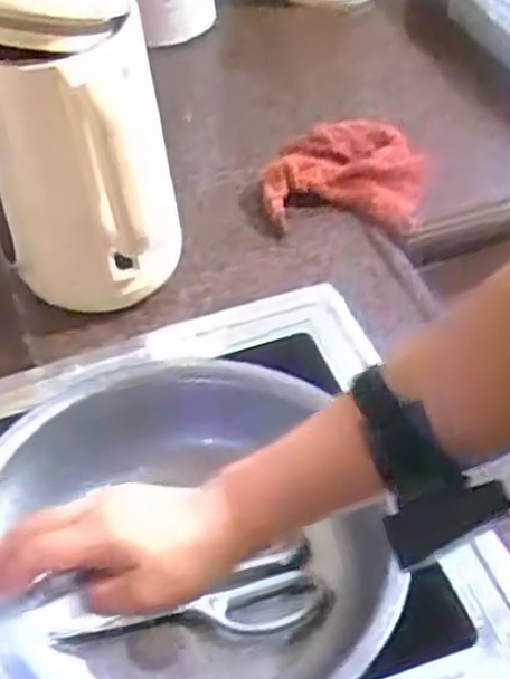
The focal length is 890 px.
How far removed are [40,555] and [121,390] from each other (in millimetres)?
285

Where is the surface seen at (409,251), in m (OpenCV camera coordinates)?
(0.148, -0.082, 0.869)

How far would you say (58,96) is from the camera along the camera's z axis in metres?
0.67

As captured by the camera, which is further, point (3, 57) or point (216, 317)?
point (216, 317)

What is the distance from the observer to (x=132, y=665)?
26.08 inches

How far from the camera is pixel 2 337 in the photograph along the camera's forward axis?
0.80 meters

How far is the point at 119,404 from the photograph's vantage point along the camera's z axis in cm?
75.4

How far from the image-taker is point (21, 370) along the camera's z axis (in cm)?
77.4

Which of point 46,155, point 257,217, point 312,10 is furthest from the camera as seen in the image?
point 312,10

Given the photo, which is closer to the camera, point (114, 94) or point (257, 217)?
point (114, 94)

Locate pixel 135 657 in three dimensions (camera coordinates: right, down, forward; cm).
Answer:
(-9.2, 24.5, 66.7)

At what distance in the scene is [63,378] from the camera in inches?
30.23

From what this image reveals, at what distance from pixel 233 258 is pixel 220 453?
0.676ft

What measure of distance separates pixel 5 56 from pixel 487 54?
2.092 ft

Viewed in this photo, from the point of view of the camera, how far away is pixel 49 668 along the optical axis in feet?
2.12

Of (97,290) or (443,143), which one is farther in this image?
(443,143)

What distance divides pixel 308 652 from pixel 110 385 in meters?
0.28

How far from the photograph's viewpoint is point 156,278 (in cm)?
79.6

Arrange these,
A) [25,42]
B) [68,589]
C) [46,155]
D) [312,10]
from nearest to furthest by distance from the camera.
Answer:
1. [68,589]
2. [25,42]
3. [46,155]
4. [312,10]

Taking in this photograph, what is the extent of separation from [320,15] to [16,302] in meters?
0.64

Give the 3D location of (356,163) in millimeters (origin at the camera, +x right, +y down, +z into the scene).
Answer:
(103, -177, 930)

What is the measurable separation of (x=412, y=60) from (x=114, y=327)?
2.201 ft

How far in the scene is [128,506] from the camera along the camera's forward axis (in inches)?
20.21
